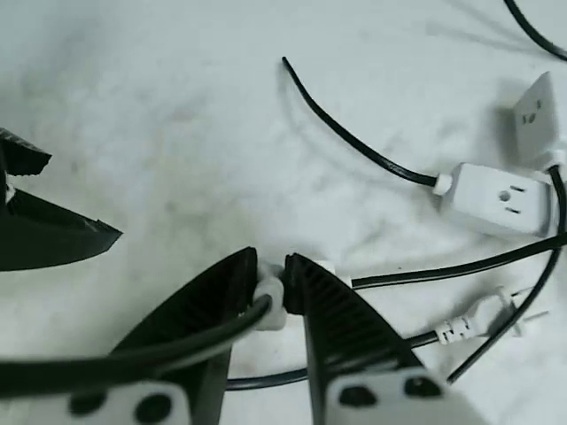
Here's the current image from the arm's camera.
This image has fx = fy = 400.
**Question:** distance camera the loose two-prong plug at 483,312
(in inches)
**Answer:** Close to 7.5 in.

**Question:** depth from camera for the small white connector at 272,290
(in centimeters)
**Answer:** I'd say 12.5 cm.

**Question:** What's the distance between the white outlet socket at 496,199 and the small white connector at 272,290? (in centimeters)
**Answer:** About 13.7 cm.

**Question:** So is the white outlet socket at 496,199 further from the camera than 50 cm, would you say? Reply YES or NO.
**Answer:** NO

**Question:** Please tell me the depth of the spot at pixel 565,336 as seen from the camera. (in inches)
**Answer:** About 7.7 in.

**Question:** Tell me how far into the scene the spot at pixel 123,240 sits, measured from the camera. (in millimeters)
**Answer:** 227 mm, roughly.

